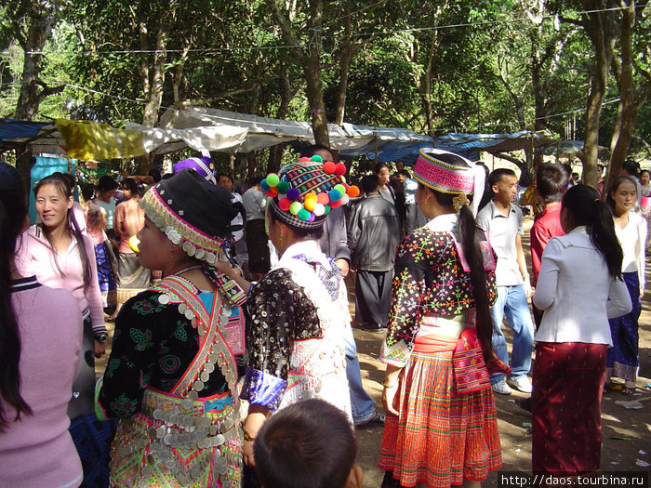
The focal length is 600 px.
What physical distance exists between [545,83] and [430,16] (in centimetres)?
1171

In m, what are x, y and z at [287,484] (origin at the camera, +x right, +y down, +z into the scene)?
(-0.09, 0.56, 1.39)

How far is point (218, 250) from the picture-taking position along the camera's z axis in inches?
86.7

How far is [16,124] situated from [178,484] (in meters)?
11.5

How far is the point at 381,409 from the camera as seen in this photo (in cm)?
516

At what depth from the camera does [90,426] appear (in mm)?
2297

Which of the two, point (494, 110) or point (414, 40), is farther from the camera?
point (494, 110)

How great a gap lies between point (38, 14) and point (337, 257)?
11.1m

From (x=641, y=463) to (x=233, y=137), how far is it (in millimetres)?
9771

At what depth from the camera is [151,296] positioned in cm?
198

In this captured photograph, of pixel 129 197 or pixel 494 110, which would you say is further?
pixel 494 110

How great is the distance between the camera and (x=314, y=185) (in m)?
2.71

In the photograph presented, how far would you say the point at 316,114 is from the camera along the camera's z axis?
27.7 ft

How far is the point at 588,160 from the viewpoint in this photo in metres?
7.90

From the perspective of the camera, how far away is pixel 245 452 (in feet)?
7.17

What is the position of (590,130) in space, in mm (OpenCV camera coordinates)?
(3546, -1521, 8008)

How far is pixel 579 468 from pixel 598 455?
6.0 inches

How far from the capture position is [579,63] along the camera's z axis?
92.4 ft

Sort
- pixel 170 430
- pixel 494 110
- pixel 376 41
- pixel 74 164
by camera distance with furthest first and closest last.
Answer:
1. pixel 494 110
2. pixel 376 41
3. pixel 74 164
4. pixel 170 430

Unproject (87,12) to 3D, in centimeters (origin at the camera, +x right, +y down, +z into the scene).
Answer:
(-598, -583, 1503)

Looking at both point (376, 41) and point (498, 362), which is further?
point (376, 41)

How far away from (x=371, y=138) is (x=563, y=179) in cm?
1085

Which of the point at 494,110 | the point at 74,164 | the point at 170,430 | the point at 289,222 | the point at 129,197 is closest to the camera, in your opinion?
the point at 170,430
